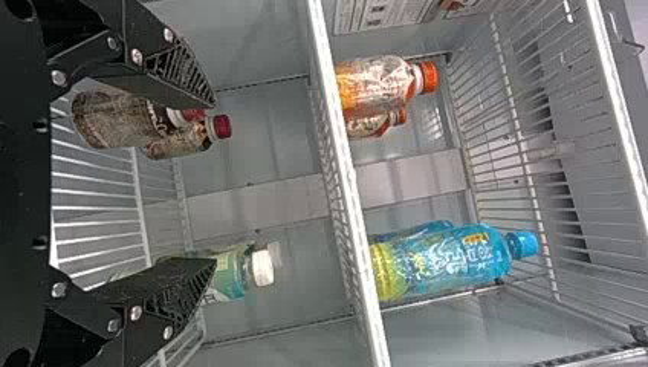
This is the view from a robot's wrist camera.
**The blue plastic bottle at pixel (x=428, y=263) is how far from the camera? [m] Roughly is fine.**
0.36 m

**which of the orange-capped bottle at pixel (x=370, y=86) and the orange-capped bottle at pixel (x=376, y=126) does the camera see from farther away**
The orange-capped bottle at pixel (x=376, y=126)

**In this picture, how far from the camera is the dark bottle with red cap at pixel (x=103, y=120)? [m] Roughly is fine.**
0.35 m

